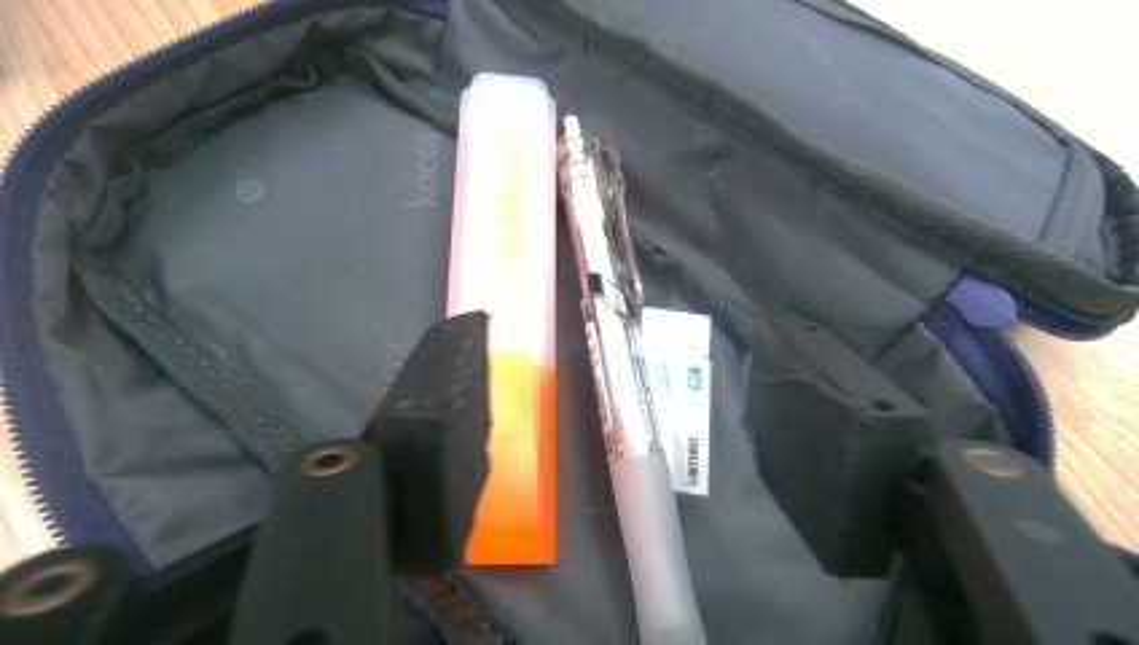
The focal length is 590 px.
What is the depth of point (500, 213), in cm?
13.7
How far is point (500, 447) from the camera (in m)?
0.118
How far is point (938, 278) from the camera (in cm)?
13.0
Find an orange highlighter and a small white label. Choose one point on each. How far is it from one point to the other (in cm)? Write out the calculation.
Orange highlighter: at (500, 283), depth ≈ 13.1 cm
Small white label: at (675, 329), depth ≈ 13.8 cm
Gap in the image plane ≈ 4.2 cm
Depth gap = 13.8 - 13.1 = 0.7 cm
Straight-line distance = sqrt(gap in the image plane^2 + depth gap^2) = sqrt(4.2^2 + 0.7^2) = 4.3 cm
